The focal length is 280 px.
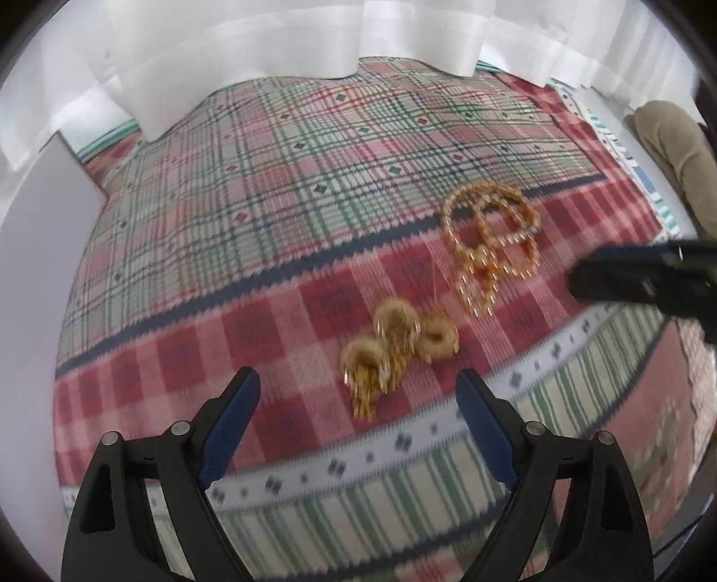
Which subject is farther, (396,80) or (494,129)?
(396,80)

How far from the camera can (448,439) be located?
0.113m

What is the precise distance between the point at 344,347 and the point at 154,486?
140 mm

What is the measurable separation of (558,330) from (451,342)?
0.238 ft

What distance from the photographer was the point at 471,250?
5.66 inches

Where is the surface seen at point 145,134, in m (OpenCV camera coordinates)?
(-0.212, -0.162, 0.181)

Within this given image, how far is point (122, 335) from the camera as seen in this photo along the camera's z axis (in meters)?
0.127

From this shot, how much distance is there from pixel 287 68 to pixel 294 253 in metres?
0.233

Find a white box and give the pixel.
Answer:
(40,215)

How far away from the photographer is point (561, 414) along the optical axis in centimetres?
11.2

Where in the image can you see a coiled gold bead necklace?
(490, 241)

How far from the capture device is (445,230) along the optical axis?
150 mm

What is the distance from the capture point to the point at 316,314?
135 mm

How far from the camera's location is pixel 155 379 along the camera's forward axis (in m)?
0.119

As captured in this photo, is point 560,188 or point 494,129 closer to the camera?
point 560,188

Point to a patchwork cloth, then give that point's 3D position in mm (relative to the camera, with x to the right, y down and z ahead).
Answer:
(278, 178), at (-52, -78, 168)

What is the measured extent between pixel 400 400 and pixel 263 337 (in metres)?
0.072

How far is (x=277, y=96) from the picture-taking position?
0.206 meters

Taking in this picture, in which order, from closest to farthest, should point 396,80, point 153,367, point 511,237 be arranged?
point 153,367
point 511,237
point 396,80

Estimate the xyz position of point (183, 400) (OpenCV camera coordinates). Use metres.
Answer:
(-0.090, 0.054, 0.116)
